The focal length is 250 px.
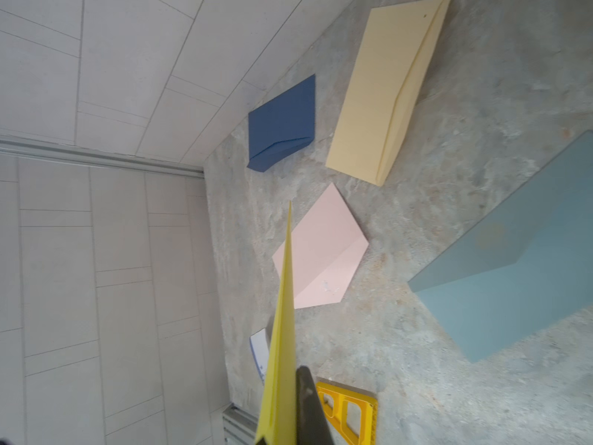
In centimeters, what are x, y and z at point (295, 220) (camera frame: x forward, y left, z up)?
(52.6, 0.4, 0.3)

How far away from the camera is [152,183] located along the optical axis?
78.1cm

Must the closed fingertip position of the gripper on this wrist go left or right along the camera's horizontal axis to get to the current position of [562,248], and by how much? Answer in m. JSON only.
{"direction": "right", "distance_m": 0.262}

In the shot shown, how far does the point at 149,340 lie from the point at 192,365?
0.490 ft

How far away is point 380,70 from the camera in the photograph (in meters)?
0.388

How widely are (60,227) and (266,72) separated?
2.027 feet

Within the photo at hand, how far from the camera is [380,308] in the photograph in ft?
1.267

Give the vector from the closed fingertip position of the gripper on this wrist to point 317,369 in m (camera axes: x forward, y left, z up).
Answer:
(0.385, -0.041, -0.214)

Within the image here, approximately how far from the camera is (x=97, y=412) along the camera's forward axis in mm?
576

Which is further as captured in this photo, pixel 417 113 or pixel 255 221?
pixel 255 221

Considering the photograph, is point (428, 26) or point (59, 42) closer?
point (428, 26)

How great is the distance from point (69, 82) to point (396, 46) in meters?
0.575

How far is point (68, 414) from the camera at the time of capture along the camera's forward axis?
21.40 inches

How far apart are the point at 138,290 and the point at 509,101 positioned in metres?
0.850

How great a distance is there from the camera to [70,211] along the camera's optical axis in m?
0.635

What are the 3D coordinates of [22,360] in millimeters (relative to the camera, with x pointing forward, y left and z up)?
(519, 605, -281)

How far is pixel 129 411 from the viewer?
2.020 feet

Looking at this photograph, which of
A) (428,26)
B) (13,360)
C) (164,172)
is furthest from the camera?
(164,172)

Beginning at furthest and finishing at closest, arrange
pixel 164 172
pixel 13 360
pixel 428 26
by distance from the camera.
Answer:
pixel 164 172 → pixel 13 360 → pixel 428 26

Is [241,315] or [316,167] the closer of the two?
[316,167]

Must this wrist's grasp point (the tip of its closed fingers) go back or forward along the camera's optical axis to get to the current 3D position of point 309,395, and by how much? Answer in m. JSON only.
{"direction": "back", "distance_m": 0.018}

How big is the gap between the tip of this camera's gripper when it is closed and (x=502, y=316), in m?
0.302

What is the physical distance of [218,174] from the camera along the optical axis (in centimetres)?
78.3

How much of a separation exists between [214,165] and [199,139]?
0.304ft

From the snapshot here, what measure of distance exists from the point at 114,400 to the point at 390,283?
728 mm

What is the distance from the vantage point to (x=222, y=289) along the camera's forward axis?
2.518 feet

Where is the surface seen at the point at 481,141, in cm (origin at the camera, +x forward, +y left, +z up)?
(29.8, -21.4, 8.7)
